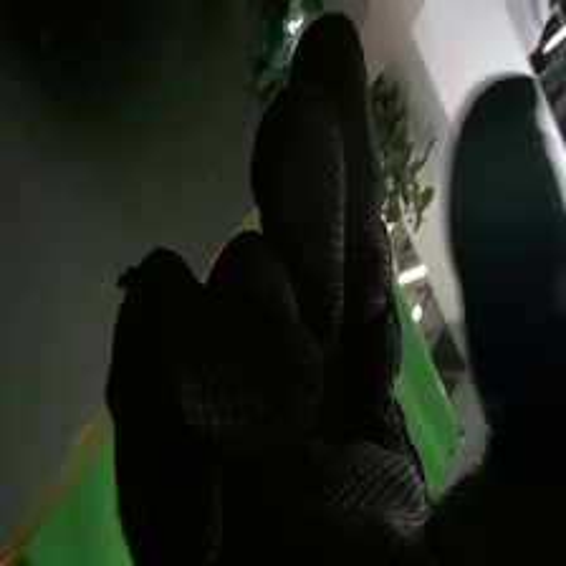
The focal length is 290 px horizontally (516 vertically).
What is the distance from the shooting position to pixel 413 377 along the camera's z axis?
1.31 metres
